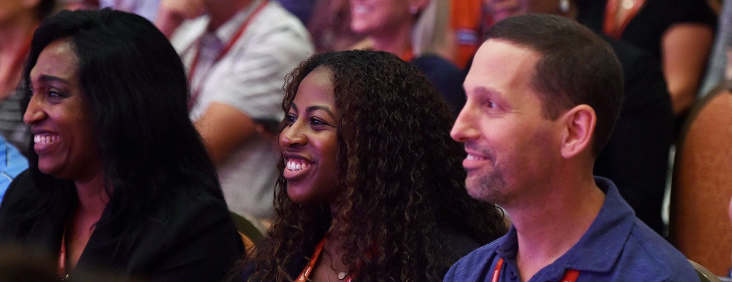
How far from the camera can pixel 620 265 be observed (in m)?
3.46

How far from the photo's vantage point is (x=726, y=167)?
553 centimetres

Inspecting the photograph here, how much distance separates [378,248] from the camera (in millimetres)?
4518

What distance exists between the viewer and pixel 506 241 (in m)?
3.90

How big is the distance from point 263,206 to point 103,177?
1.97 metres

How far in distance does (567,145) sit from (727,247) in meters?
2.06

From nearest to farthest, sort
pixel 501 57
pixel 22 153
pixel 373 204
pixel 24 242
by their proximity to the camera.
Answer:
pixel 501 57 → pixel 373 204 → pixel 24 242 → pixel 22 153

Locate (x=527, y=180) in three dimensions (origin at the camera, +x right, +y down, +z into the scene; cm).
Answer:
(32, 8, 363)

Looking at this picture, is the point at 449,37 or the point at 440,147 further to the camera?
the point at 449,37

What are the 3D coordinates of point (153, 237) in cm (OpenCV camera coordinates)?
(-59, 26, 506)

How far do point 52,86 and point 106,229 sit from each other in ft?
1.56

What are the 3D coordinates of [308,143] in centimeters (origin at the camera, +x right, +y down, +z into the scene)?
(-14, 1, 466)

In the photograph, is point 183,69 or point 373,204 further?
point 183,69

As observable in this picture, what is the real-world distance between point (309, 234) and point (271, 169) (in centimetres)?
256

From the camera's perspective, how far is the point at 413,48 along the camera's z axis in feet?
26.8

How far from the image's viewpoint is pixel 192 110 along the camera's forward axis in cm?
701

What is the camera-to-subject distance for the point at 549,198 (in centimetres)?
365

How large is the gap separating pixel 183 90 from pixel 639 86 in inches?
66.6

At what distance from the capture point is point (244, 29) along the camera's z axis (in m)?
7.97

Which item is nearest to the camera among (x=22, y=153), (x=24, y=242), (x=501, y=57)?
(x=501, y=57)

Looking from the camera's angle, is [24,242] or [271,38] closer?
[24,242]

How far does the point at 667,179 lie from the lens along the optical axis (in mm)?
6818

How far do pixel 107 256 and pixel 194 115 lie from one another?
6.75ft
